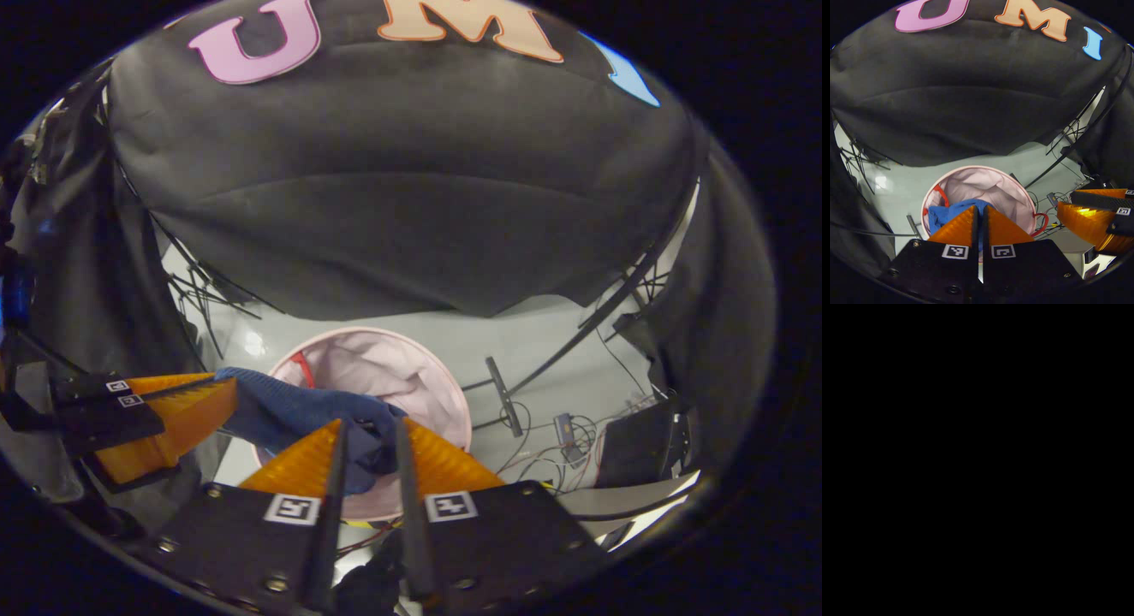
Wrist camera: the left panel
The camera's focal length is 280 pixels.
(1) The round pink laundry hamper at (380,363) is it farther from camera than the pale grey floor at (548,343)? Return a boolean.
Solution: False
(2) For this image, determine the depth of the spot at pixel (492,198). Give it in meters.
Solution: 0.508 m
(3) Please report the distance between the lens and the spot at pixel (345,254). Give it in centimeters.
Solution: 64.6 cm
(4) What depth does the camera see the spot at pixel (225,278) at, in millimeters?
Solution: 706 mm
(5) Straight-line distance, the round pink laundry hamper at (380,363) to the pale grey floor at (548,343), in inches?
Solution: 30.0 in
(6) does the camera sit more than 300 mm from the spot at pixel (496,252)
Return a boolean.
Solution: True
